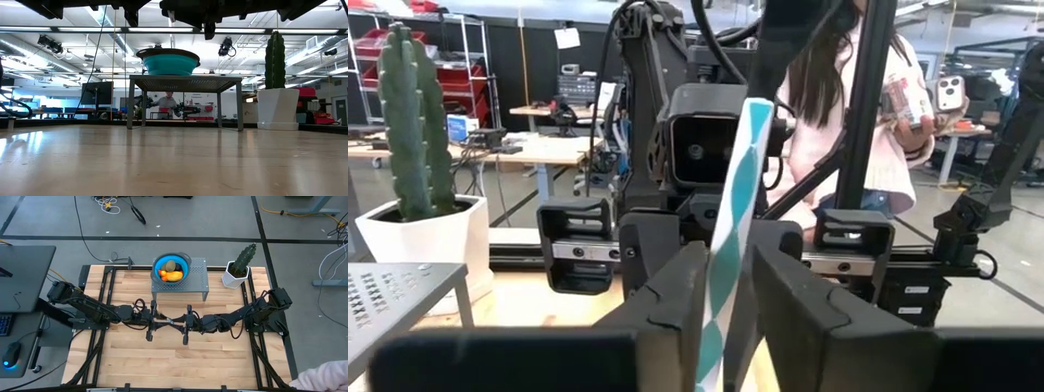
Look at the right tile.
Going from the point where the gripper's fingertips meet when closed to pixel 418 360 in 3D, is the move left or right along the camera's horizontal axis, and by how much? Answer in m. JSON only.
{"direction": "left", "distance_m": 0.038}

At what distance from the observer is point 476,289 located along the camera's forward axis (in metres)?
0.514

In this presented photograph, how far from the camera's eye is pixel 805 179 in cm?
59.4

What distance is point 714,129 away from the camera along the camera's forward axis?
17.2 cm

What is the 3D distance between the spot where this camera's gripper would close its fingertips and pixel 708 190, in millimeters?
80

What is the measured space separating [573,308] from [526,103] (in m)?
4.401

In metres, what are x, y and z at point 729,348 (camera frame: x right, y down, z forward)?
(0.012, 0.055, 0.130)

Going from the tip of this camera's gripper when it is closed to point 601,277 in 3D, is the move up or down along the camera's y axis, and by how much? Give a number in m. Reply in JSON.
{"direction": "down", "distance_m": 0.027}

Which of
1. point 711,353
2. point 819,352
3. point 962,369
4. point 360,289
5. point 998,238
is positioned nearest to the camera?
point 962,369

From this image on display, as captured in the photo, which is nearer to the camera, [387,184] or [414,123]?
[414,123]

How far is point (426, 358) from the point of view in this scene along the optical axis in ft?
0.115

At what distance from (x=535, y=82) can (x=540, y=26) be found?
0.647 meters

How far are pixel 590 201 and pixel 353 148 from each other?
2.243 meters

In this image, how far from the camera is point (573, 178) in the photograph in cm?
359.3

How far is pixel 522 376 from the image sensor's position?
36 mm

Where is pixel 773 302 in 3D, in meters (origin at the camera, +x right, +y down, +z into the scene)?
(0.018, 0.025, 0.086)

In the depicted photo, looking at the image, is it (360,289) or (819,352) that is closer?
(819,352)

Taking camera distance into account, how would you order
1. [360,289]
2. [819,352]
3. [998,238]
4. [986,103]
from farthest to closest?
1. [986,103]
2. [998,238]
3. [360,289]
4. [819,352]

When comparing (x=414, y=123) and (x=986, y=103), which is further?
(x=986, y=103)

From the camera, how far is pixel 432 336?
35 millimetres

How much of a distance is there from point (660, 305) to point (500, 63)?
195.49 inches

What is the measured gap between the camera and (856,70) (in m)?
0.524

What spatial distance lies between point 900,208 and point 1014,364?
0.832m

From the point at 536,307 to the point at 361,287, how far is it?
25.0 cm

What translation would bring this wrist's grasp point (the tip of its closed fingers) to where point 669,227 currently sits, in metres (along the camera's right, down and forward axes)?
(-0.024, -0.006, 0.059)

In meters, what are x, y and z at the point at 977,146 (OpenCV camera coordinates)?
(3.046, -0.574, 3.797)

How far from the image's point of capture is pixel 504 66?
13.604 ft
